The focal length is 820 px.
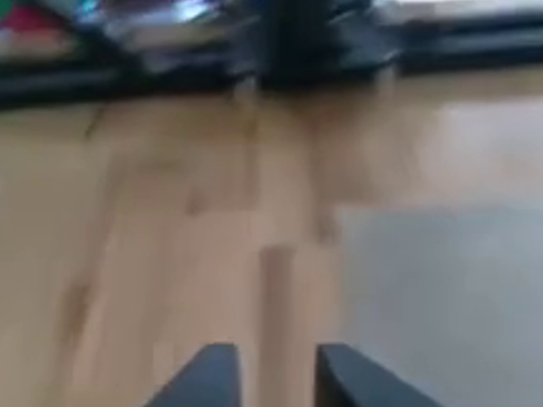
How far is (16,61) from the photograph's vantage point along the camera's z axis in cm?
71.4

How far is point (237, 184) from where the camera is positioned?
529 millimetres

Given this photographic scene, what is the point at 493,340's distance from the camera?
384mm

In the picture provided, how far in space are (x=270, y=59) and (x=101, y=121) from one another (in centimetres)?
14.1

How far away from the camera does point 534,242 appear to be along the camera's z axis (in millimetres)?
449

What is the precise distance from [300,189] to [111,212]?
0.120 m

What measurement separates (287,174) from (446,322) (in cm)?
17.3

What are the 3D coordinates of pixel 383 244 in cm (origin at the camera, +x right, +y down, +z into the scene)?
(6.1, 2.3, 45.7)

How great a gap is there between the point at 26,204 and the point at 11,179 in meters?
0.043

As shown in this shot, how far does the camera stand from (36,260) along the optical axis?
469mm

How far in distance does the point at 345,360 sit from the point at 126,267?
0.369m

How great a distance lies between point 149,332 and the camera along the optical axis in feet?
1.331

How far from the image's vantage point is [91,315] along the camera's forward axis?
42.1 centimetres

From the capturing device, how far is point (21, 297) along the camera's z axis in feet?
1.438

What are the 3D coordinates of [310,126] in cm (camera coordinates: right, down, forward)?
(2.6, -5.4, 59.1)

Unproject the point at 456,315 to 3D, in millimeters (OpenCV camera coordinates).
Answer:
(89, 55, 402)

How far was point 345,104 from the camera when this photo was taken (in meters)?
0.620
